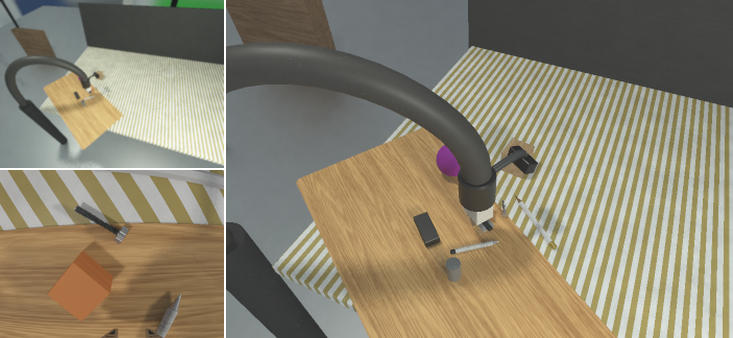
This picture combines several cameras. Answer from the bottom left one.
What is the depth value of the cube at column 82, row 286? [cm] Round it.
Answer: 12
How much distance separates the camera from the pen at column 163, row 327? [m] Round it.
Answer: 0.15
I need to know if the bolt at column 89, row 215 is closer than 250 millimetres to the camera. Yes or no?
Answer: Yes
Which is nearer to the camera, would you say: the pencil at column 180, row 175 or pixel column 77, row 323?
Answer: pencil at column 180, row 175
